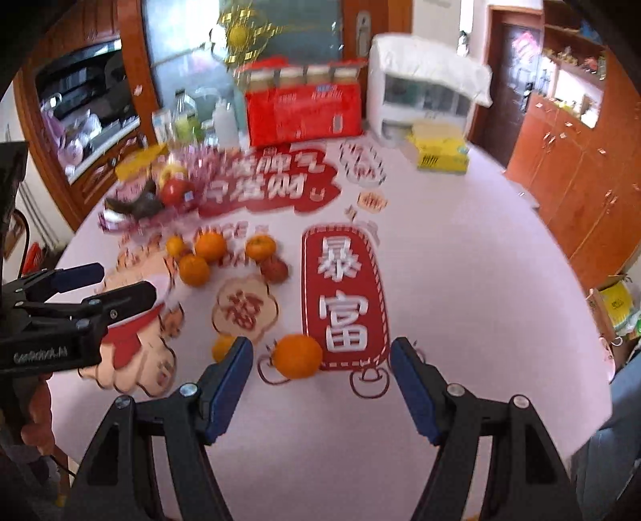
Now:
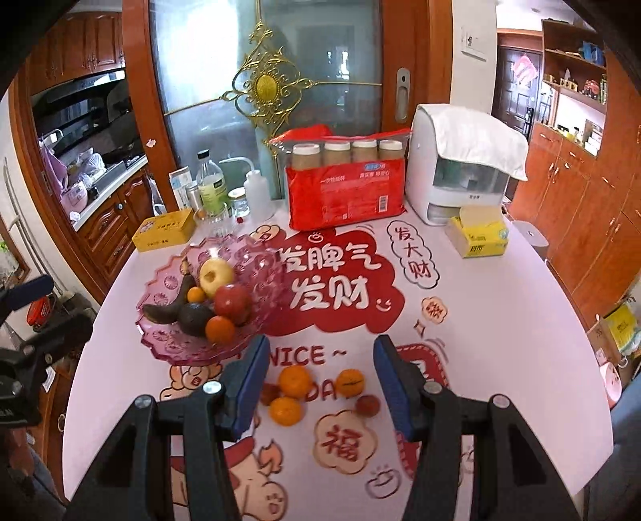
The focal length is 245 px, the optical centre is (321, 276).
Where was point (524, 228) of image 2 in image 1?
[516, 187]
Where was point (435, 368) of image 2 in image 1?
[362, 247]
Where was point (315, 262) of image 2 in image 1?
[263, 167]
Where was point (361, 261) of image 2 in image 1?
[306, 165]
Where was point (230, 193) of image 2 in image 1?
[202, 125]
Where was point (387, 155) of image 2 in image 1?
[341, 80]
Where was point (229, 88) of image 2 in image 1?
[206, 40]
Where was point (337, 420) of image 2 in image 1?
[243, 284]
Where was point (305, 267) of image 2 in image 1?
[253, 171]
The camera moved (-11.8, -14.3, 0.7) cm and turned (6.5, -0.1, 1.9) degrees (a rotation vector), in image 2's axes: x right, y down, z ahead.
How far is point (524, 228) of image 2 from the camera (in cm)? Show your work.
In image 1: (516, 187)
Lens distortion: too large to triangulate
Depth by eye: about 110.3 cm
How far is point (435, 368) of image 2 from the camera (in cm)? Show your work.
In image 1: (362, 247)
Lens distortion: too large to triangulate
Depth by eye: about 32.4 cm
